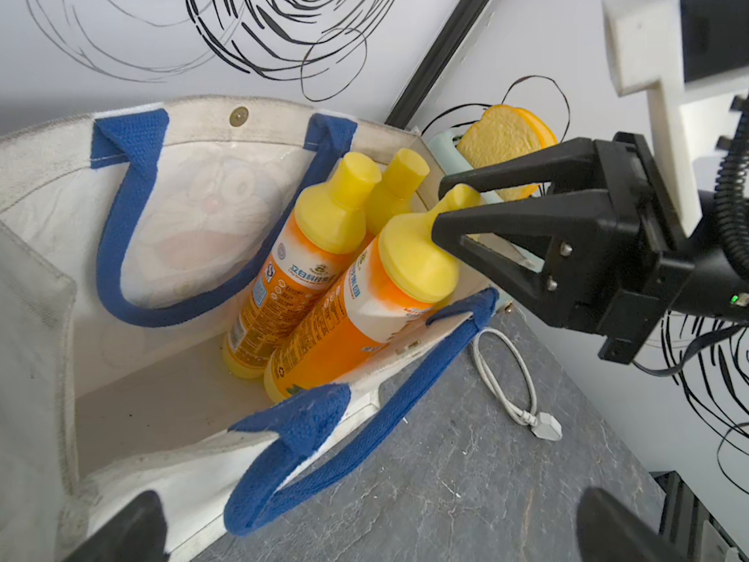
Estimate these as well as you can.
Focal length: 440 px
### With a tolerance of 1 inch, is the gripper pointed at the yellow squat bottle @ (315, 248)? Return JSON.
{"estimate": false}

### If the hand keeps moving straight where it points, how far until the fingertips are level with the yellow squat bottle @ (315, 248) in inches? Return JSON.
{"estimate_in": 8.3}

